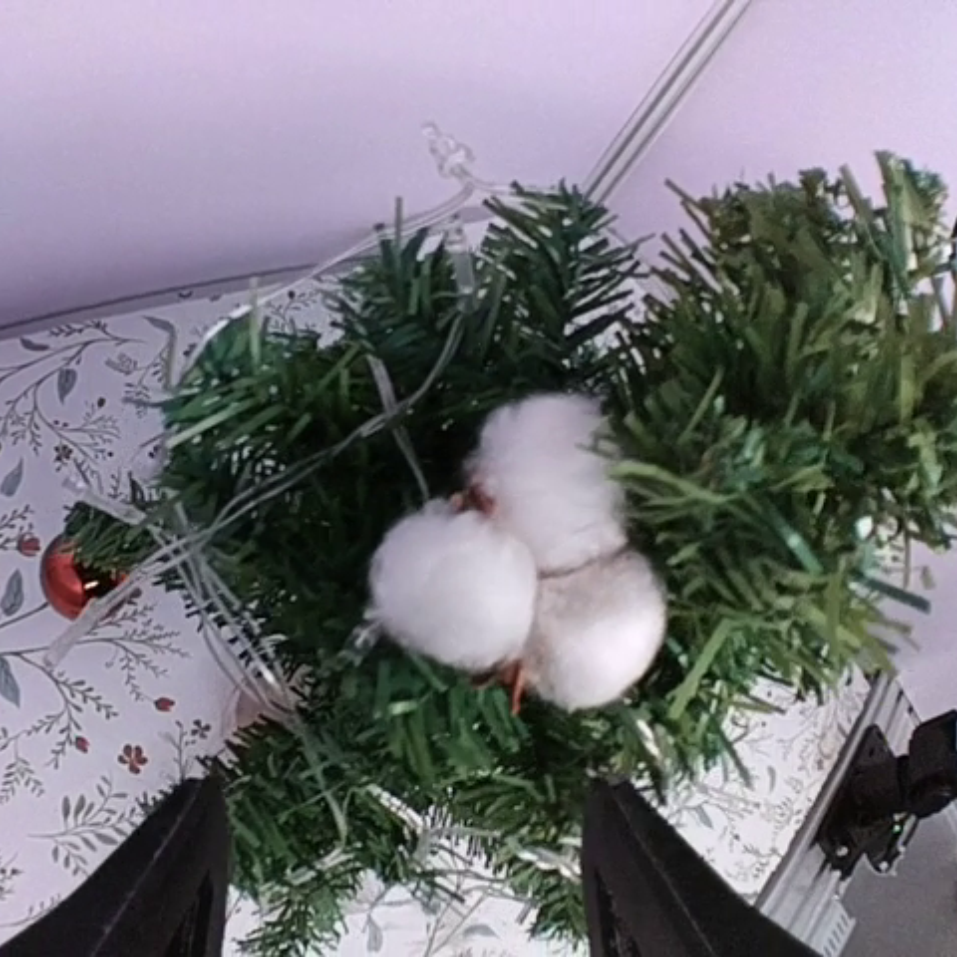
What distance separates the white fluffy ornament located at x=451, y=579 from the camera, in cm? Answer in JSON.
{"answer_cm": 10}
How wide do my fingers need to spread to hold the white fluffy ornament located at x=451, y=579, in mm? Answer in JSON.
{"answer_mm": 28}
